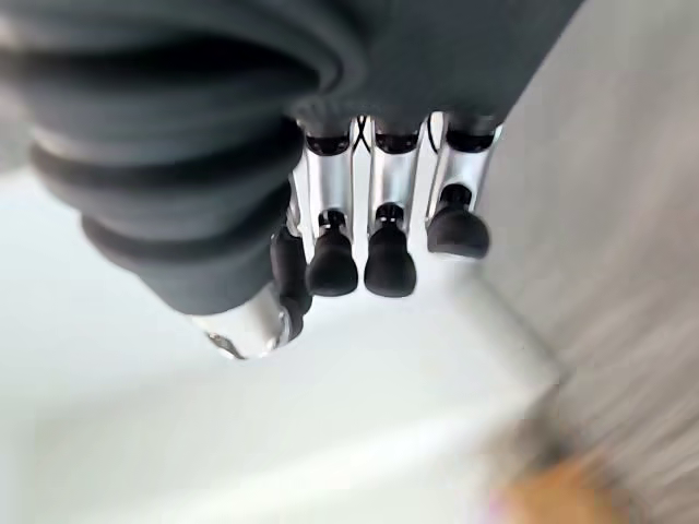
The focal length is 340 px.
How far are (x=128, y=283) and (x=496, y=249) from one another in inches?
49.72

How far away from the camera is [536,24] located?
86 millimetres

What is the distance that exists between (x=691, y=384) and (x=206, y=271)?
1.014 meters

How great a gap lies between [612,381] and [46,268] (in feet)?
5.499

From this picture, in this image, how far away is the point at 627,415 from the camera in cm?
91.8

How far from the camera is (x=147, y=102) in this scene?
65 millimetres

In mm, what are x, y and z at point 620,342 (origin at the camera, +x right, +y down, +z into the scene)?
(708, 159, 849)

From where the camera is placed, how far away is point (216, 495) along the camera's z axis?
127.4cm

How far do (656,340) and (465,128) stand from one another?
92.9cm

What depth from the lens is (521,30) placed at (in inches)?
3.38

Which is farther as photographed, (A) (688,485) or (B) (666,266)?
(A) (688,485)

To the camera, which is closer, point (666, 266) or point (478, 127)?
point (478, 127)

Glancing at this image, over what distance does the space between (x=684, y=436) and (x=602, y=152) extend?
67.2cm

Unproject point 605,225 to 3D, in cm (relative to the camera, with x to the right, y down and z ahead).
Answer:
(61.1, -11.8, 77.6)

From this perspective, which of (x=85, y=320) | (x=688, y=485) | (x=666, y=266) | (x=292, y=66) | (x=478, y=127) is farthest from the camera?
(x=85, y=320)

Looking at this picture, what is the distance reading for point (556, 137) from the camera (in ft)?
2.641

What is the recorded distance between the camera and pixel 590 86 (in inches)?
27.49

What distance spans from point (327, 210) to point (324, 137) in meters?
0.032

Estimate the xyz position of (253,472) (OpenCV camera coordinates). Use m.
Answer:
(-0.302, 0.737, 1.307)

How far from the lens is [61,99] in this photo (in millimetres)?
63

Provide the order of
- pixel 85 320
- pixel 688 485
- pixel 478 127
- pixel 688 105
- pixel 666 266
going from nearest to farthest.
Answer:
pixel 478 127 → pixel 688 105 → pixel 666 266 → pixel 688 485 → pixel 85 320

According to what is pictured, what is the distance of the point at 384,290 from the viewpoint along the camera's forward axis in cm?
16.3

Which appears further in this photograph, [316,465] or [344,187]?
[316,465]
